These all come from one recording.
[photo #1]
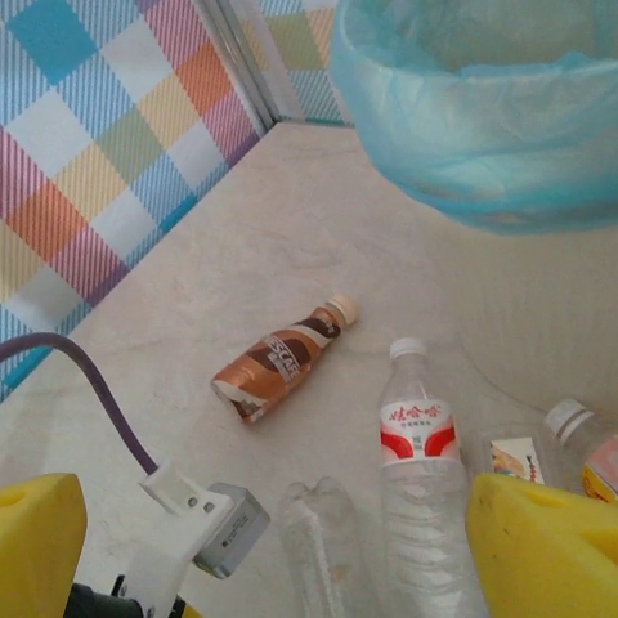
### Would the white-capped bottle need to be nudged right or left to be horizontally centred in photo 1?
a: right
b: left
b

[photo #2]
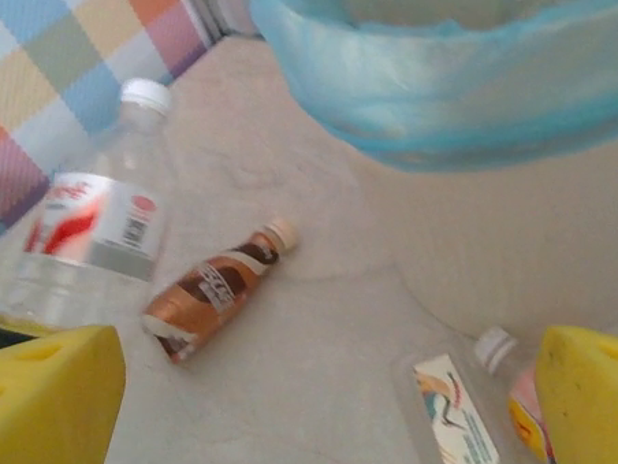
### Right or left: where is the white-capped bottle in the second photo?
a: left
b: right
a

